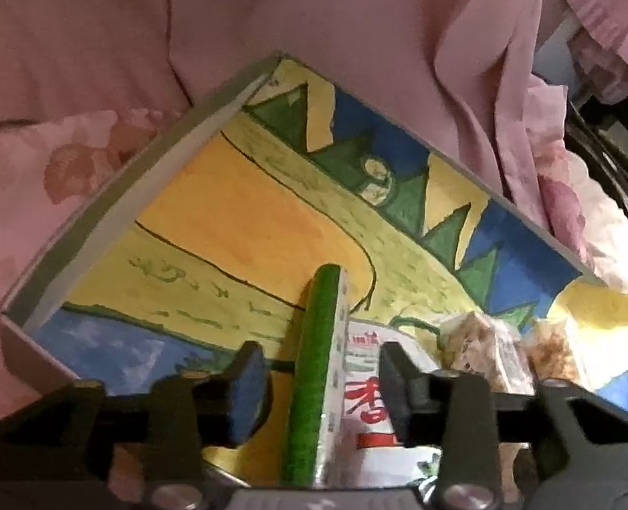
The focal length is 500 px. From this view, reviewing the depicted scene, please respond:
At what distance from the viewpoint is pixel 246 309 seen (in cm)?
21.5

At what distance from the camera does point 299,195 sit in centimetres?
28.1

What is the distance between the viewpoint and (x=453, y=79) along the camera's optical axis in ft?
1.285

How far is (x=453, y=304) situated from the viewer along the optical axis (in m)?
0.293

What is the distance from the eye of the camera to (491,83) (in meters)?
0.395

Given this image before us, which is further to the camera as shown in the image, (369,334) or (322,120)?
(322,120)

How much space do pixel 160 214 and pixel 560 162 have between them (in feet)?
1.169

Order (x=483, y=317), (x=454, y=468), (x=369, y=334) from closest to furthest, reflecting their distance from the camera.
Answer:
(x=454, y=468) < (x=369, y=334) < (x=483, y=317)

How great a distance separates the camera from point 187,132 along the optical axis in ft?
0.763

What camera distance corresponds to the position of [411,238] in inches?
12.23

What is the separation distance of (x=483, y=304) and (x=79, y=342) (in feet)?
0.790

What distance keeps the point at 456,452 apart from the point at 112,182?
16.3 cm

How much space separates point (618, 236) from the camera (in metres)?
0.398

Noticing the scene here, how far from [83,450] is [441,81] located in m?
0.393

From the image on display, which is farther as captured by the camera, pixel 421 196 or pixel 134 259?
pixel 421 196

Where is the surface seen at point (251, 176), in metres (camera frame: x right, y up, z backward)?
(-0.035, 0.044, -0.272)

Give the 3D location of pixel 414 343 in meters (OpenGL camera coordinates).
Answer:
(0.049, -0.044, -0.236)

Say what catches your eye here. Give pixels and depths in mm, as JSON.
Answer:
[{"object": "painted box", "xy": [106, 230], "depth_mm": 185}]
